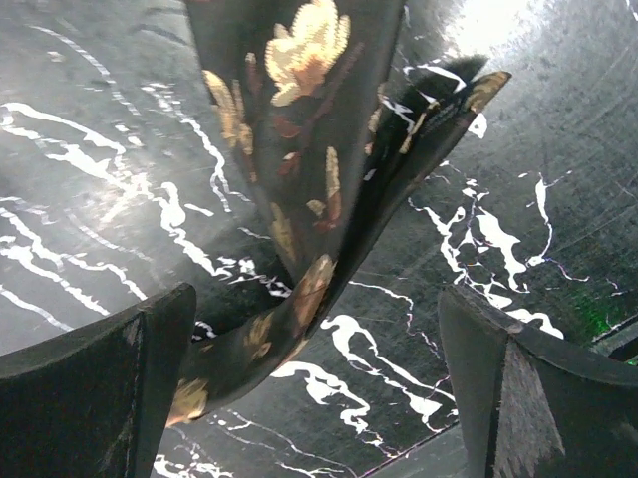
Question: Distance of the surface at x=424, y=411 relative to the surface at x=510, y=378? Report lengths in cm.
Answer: The segment joining the surface at x=510, y=378 and the surface at x=424, y=411 has a length of 17.8cm.

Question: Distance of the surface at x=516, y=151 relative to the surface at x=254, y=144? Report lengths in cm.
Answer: The segment joining the surface at x=254, y=144 and the surface at x=516, y=151 has a length of 10.0cm.

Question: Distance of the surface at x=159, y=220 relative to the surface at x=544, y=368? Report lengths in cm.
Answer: The segment joining the surface at x=544, y=368 and the surface at x=159, y=220 has a length of 16.3cm.

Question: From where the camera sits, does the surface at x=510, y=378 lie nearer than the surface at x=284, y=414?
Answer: yes

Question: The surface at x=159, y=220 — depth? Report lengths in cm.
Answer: From the viewpoint of this photo, the surface at x=159, y=220 is 19.2cm away.

